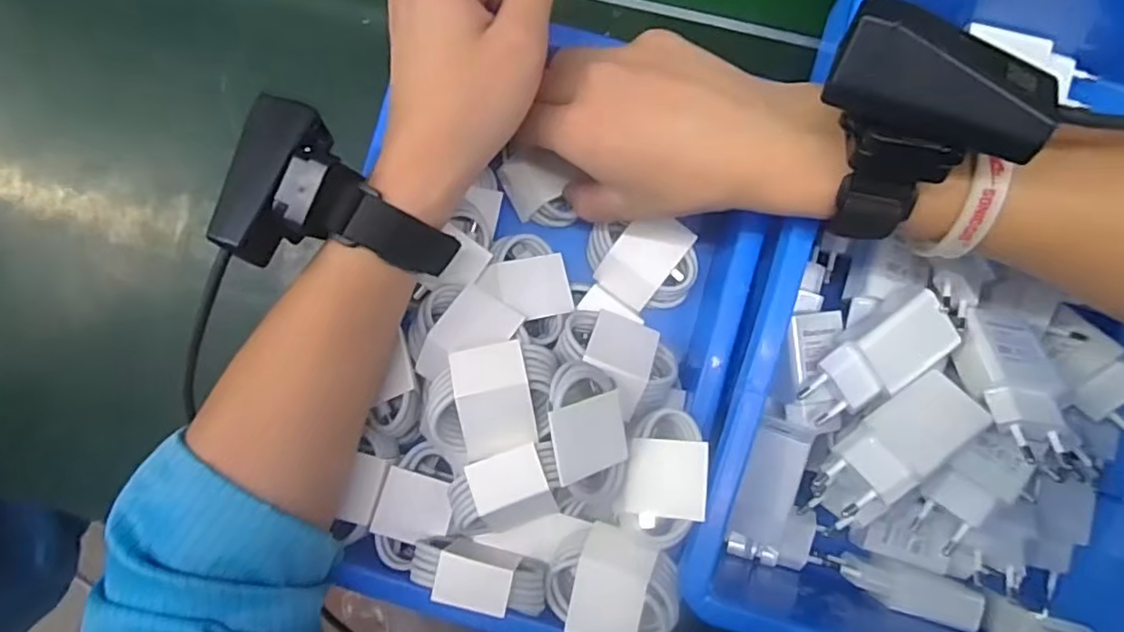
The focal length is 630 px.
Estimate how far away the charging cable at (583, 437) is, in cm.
29.8
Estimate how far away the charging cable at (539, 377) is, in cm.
30.0
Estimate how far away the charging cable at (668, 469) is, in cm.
29.6
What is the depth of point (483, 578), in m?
0.294
